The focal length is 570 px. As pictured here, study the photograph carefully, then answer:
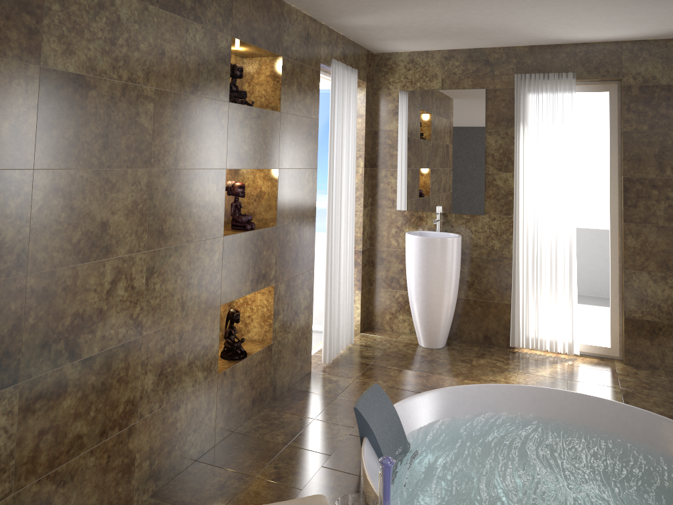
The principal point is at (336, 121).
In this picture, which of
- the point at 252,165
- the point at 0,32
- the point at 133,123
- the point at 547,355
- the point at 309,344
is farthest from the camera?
the point at 547,355

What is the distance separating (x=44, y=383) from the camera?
6.52ft

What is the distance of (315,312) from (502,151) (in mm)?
2160

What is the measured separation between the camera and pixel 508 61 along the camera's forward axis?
4824 millimetres

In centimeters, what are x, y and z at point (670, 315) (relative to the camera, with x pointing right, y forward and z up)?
(249, 424, -144)

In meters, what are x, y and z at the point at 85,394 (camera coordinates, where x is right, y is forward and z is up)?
(-0.95, 2.16, -1.04)

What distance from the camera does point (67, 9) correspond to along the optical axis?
208 cm

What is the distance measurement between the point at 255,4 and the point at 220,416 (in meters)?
2.26

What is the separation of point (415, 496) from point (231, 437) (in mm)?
1102

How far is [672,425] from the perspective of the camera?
9.49 ft

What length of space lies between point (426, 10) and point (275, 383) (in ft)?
8.42

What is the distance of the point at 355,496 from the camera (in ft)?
7.24

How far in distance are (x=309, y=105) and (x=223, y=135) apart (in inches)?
42.6

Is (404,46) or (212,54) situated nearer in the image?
(212,54)

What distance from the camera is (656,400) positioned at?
368cm

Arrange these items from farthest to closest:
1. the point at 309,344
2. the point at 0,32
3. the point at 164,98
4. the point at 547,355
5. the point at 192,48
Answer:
the point at 547,355 → the point at 309,344 → the point at 192,48 → the point at 164,98 → the point at 0,32

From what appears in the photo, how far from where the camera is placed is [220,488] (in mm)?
2555

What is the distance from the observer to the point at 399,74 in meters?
5.18

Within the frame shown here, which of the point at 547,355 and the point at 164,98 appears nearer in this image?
the point at 164,98

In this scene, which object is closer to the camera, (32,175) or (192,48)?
(32,175)

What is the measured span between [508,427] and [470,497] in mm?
743

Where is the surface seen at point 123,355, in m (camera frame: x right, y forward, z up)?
(-0.88, 2.34, -0.96)

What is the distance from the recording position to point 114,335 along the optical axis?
229 centimetres
